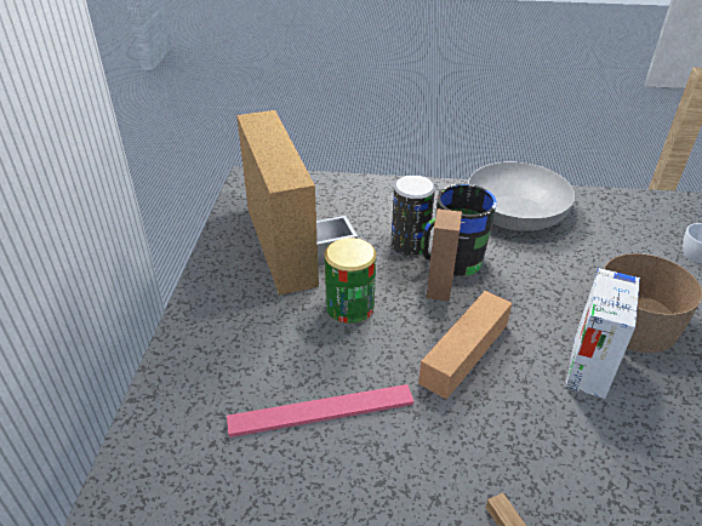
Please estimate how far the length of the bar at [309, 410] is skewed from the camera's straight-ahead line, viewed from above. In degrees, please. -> roughly 77°
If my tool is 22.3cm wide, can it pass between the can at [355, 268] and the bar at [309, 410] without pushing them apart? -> no
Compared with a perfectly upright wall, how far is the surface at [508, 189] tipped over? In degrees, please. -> roughly 61°
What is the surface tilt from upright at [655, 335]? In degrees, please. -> roughly 4°
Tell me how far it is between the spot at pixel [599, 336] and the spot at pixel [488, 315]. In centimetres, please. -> roughly 16.1cm
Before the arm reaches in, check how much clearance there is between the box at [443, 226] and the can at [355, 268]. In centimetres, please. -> roughly 8.4cm
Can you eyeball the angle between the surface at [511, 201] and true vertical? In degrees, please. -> roughly 89°
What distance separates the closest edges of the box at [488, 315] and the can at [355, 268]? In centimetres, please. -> roughly 12.7cm
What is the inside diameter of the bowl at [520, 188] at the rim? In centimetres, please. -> roughly 18.5cm
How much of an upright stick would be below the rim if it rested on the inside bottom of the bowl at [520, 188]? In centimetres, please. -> roughly 5.1cm
